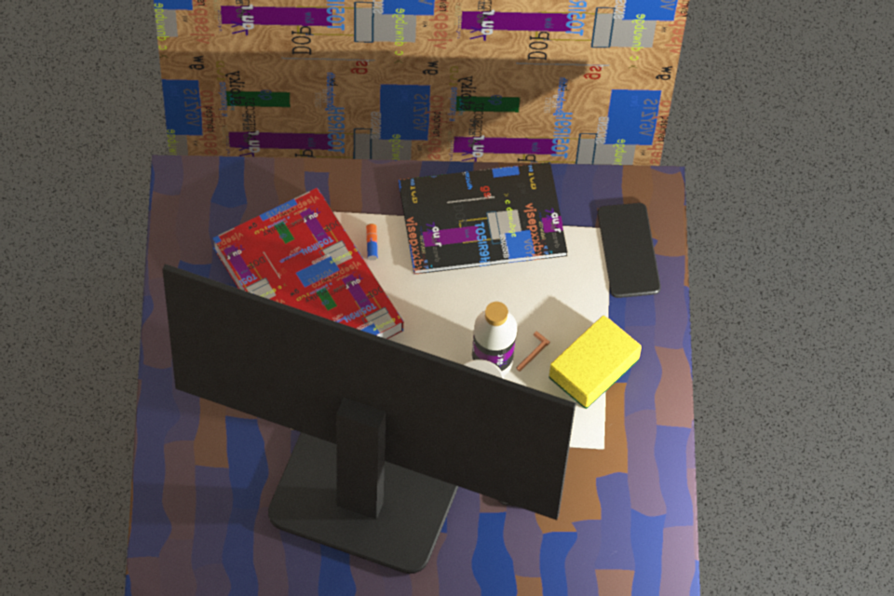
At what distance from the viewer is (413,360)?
351.8 cm

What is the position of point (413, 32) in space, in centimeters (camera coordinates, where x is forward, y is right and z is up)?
(432.5, -4.8, 38.3)

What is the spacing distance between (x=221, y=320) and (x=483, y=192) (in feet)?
2.063

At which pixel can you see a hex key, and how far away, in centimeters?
[535,352], 401.1 centimeters

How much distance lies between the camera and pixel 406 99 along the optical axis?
176.58 inches

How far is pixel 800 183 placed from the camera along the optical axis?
4.992 meters

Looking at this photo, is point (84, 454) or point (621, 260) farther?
point (84, 454)

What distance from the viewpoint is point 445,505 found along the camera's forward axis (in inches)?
153.46

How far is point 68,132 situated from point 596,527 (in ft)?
4.869

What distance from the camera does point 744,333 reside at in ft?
15.930

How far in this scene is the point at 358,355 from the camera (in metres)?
3.556

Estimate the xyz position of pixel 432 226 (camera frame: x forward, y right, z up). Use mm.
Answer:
(4093, -20, 97)

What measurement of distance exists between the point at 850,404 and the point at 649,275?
0.841m

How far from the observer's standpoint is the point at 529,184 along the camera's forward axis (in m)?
4.129

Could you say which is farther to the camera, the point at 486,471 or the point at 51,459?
the point at 51,459

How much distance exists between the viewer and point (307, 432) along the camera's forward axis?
3.796m

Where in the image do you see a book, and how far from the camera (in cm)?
(307, 265), 403.9 cm

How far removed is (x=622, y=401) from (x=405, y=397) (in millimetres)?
476

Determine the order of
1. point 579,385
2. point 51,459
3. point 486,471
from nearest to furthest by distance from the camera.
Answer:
point 486,471, point 579,385, point 51,459
